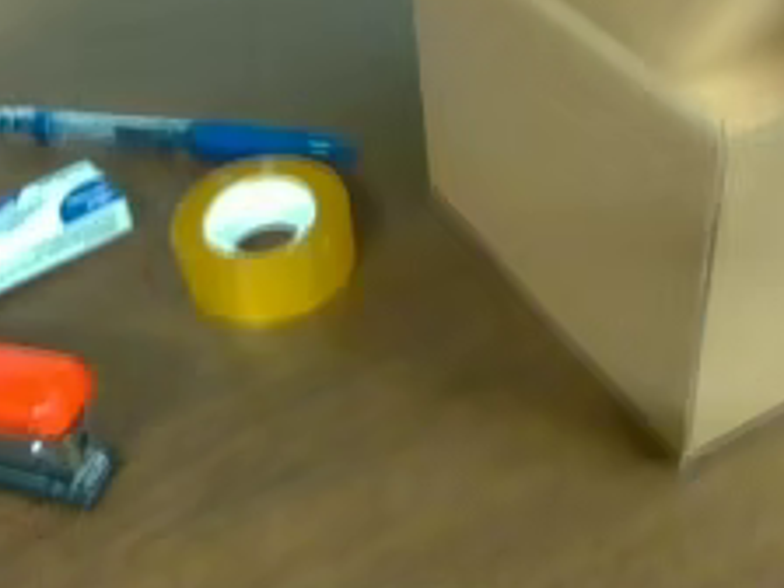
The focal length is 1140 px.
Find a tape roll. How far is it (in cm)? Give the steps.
Pixel: (260, 222)
Edge pixels: (173, 241), (351, 241)
Size in pixels = 351 − 173 = 178 px
True size ≈ 5.2 cm
Distance = focal length × true size / size in pixels = 1140 × 5.2 / 178 = 33.3 cm
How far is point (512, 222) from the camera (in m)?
0.32
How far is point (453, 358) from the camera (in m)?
0.32
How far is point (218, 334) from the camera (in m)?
0.33
